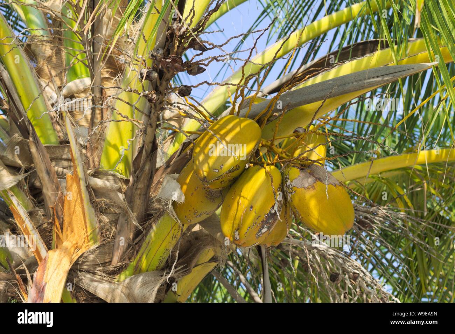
- i need the depth for the coconut bunch at (261, 184)
Use m. No need to be exact. Tell me briefly.
- Approximately 2.0 m.
- Hey, which is nearer the camera, the yellow coconut at (252, 206) or the spot at pixel (0, 169)? Answer in a sentence.
- The yellow coconut at (252, 206) is closer.
- Depth estimate for the coconut with brown patch at (319, 199), please. Use m. No need to be exact. Answer in a sentence.
- Its depth is about 2.0 m.
- Looking at this photo, what's the depth of the spot at pixel (47, 228)? Use m. No need to be exact. Tell me briefly.
- Looks like 2.3 m.
